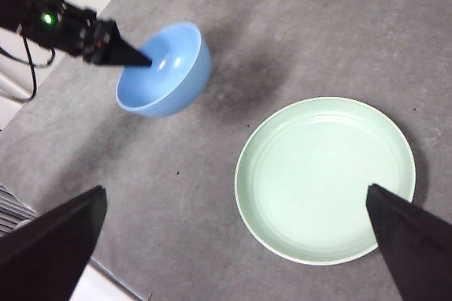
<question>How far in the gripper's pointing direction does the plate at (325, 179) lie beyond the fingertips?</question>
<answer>24.5 cm</answer>
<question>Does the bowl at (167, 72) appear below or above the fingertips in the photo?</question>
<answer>above</answer>
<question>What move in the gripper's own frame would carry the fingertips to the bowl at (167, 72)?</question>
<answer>left: 9.9 cm; down: 6.1 cm; forward: 39.1 cm</answer>
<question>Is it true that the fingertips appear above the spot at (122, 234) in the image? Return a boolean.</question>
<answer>true</answer>
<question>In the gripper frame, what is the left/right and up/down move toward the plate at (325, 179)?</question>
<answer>right: 10.1 cm; down: 14.7 cm</answer>
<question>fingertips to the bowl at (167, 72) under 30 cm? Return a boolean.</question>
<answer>false</answer>
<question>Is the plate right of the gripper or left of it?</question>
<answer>right</answer>
